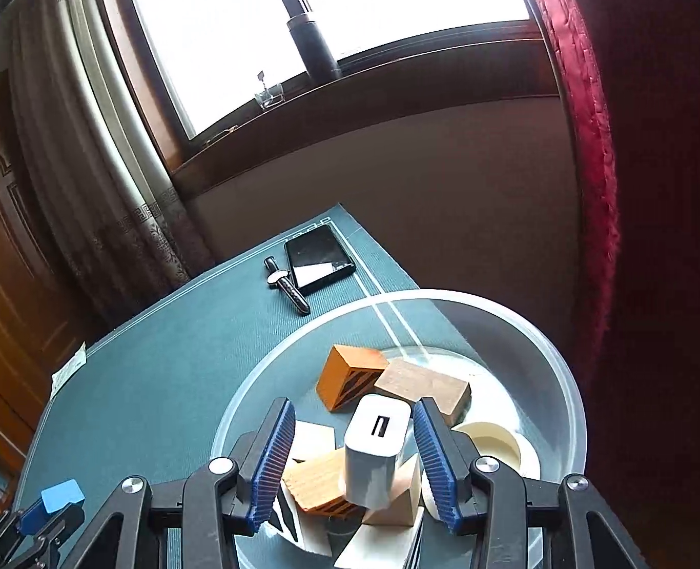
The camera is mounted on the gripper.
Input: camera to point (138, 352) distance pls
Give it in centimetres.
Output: Maybe 41.5 centimetres.
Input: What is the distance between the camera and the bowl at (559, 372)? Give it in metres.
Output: About 0.140 metres.
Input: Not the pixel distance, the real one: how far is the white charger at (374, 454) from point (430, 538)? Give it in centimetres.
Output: Around 8.2 centimetres, point to point.
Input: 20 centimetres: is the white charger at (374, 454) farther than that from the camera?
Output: Nope
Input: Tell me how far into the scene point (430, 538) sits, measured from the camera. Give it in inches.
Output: It's roughly 4.7 inches from the lens.
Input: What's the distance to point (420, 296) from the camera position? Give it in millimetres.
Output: 238 millimetres, roughly.
